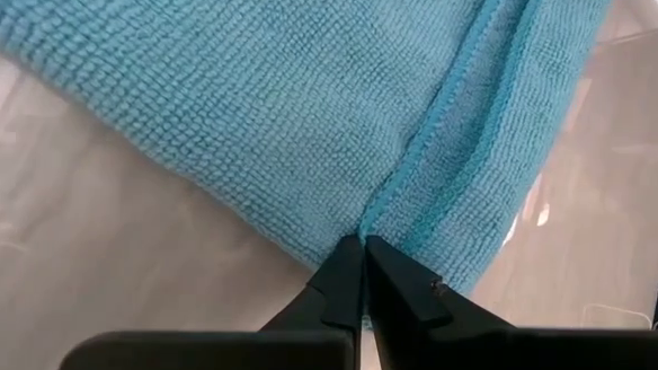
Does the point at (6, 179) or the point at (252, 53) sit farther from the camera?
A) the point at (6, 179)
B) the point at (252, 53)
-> B)
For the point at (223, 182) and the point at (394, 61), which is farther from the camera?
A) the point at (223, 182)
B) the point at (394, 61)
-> B)
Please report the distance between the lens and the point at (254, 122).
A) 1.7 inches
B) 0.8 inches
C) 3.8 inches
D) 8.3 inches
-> C)
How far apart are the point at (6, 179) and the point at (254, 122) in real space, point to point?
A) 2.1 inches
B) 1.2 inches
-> A)
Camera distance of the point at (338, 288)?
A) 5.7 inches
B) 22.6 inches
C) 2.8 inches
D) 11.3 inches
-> C)
